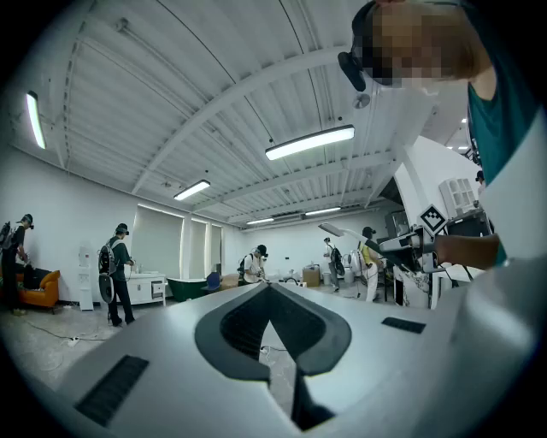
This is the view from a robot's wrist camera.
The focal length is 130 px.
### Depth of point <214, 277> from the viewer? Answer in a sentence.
I'd estimate 3.28 meters.

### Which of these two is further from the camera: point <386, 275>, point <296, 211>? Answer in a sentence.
That's point <296, 211>.

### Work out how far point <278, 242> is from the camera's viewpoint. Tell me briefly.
5.67 meters, roughly.

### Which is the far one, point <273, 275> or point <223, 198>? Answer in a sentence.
Point <273, 275> lies farther out.

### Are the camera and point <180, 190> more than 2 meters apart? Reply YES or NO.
YES

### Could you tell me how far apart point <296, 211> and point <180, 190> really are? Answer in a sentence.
My estimate is 3.99 meters.

